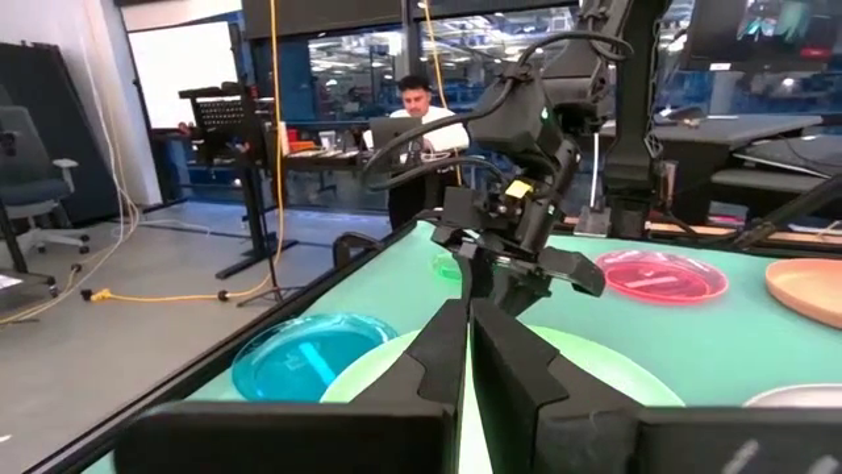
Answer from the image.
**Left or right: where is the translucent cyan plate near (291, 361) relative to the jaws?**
left

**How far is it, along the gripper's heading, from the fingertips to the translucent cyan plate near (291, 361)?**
25.9 cm

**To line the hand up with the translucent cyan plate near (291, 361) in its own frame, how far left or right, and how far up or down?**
left: 14.4 cm, down: 20.1 cm

